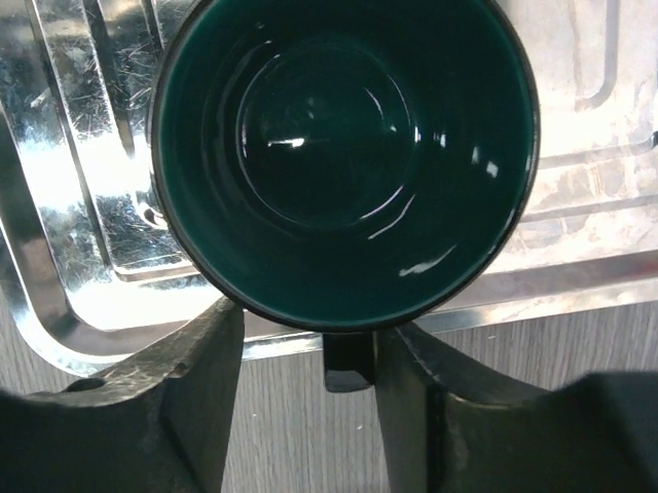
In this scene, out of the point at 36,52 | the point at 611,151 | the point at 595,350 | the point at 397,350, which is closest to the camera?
the point at 397,350

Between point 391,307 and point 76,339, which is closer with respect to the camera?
point 391,307

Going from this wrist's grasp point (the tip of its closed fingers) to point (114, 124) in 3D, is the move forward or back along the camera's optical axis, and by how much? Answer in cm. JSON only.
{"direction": "forward", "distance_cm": 2.8}

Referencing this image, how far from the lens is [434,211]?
12.5 centimetres

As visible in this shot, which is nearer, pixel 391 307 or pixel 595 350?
pixel 391 307

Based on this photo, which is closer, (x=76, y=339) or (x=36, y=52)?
(x=36, y=52)

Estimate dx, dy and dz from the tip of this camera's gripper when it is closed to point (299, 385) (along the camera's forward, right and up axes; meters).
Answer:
(0.066, -0.006, -0.048)

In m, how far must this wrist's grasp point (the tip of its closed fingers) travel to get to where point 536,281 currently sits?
0.113

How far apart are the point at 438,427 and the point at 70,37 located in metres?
0.188

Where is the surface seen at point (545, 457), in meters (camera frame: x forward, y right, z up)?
(0.043, 0.021, -0.021)

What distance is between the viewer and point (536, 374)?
0.219m

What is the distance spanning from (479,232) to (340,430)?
0.152 metres

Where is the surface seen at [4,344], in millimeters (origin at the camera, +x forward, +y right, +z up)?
(201, -153, -46)

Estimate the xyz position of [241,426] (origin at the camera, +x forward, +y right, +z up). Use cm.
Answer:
(21.9, -4.4, -9.0)

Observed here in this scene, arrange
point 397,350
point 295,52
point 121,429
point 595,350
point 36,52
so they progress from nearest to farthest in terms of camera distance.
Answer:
1. point 121,429
2. point 397,350
3. point 295,52
4. point 36,52
5. point 595,350

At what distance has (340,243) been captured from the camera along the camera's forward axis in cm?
13.4

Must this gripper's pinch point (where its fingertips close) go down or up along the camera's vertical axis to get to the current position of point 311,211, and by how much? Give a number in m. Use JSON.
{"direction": "up", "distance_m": 0.031}

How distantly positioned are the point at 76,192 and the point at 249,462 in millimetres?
155

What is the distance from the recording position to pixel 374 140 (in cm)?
13.7

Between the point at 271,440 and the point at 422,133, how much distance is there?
16.9cm

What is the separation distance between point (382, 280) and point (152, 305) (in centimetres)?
12.6

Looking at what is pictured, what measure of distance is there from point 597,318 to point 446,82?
0.156m

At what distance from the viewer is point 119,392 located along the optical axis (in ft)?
0.221

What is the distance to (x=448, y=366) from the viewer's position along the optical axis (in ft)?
0.284

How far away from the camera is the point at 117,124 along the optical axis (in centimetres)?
17.7

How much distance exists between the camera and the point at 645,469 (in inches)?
1.22

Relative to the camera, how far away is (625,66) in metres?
0.180
